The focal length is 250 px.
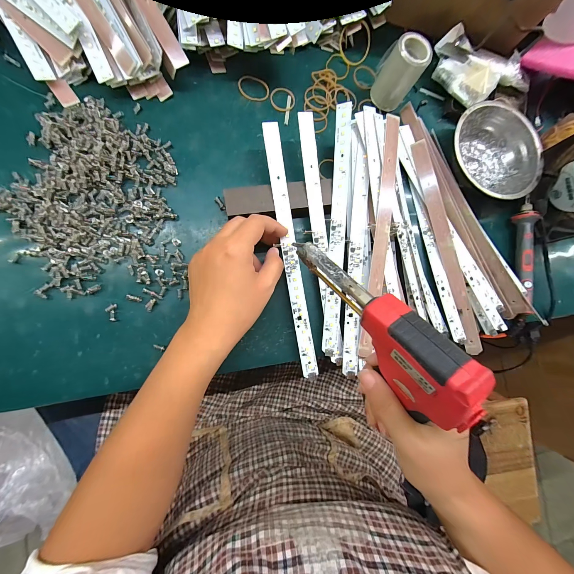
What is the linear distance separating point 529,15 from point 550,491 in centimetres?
190.2

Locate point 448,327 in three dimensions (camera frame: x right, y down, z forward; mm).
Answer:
(202, 51, 310)

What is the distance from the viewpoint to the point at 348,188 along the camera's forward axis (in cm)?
28.8

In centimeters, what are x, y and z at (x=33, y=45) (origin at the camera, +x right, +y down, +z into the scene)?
(-26.5, -25.3, 25.9)

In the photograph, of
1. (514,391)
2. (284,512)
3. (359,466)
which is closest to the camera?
(284,512)

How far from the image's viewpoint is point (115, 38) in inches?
9.80

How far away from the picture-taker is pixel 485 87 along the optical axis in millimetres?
319

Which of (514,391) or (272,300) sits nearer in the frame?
(272,300)

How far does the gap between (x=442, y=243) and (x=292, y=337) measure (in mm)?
226

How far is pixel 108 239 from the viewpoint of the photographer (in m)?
0.26

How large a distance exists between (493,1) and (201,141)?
1.289 ft

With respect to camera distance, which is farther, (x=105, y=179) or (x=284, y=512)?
(x=105, y=179)

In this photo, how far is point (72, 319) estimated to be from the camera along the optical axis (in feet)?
0.83

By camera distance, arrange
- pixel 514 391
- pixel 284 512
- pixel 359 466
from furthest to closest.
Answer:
pixel 514 391 > pixel 359 466 > pixel 284 512

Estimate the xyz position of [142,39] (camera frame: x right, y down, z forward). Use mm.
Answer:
(-148, -254, 254)

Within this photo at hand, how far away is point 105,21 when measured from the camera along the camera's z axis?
24.6 cm

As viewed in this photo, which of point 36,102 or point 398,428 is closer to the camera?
point 398,428

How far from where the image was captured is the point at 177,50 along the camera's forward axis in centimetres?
26.5

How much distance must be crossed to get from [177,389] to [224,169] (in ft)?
0.79

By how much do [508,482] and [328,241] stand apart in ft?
2.48

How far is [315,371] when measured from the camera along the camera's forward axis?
0.917 feet

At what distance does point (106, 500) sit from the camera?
19.3 cm

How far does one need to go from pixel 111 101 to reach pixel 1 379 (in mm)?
309
